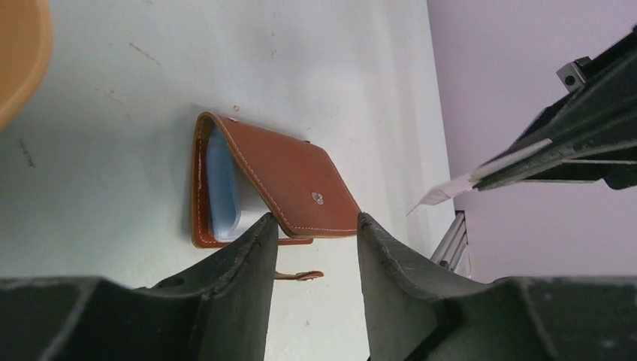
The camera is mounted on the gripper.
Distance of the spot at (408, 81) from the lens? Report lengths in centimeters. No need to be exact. 47 centimeters.
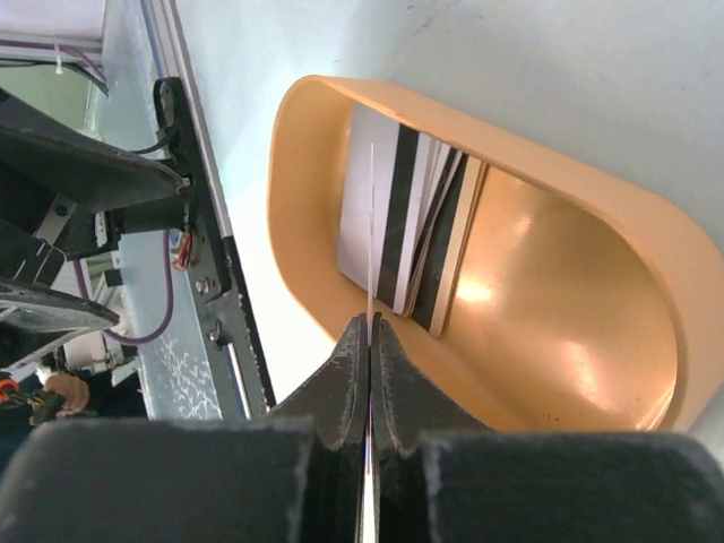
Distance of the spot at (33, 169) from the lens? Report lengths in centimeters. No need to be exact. 22 centimeters.
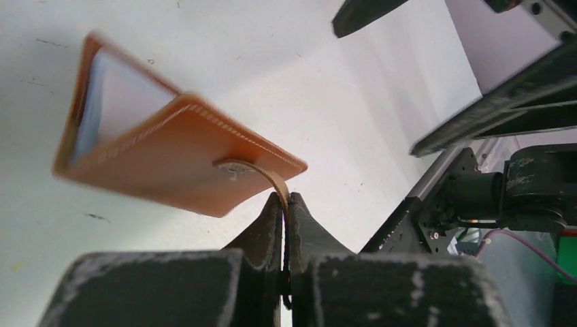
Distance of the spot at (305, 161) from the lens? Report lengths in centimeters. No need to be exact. 29 centimeters.
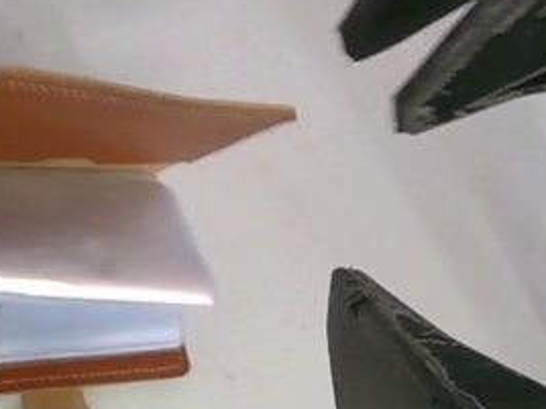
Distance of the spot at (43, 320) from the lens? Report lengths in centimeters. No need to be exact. 26 centimeters.
